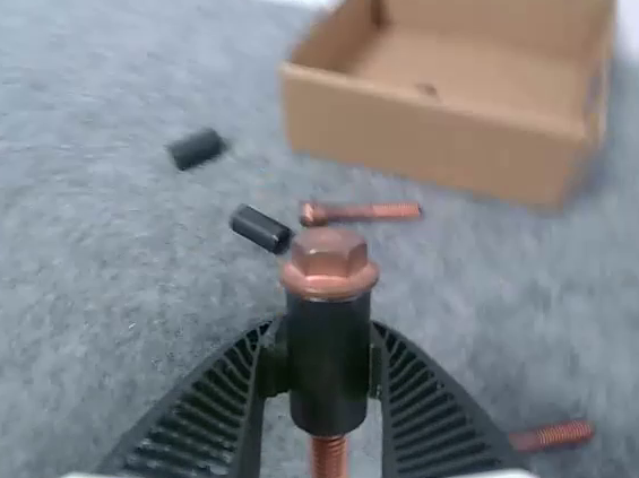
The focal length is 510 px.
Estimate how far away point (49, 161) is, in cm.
35.1
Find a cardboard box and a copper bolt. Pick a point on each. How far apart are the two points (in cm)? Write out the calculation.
Cardboard box: pixel (463, 78), depth ≈ 40.6 cm
Copper bolt: pixel (317, 214), depth ≈ 30.9 cm
Offset across the image ≈ 15.6 cm
Depth offset = 40.6 - 30.9 = 9.7 cm
Distance = √(offset across the image² + depth offset²) = √(15.6² + 9.7²) = 18.4 cm
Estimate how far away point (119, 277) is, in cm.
29.5
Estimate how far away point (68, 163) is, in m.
0.35
